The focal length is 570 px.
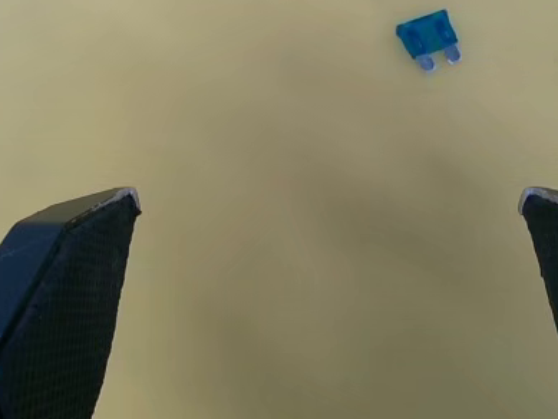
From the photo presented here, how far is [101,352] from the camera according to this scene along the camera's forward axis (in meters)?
0.085

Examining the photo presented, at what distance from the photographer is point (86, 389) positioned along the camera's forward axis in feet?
0.259

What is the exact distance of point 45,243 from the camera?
71mm

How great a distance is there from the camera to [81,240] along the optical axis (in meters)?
0.076

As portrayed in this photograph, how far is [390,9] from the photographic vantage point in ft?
0.637

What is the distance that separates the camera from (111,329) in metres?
0.089
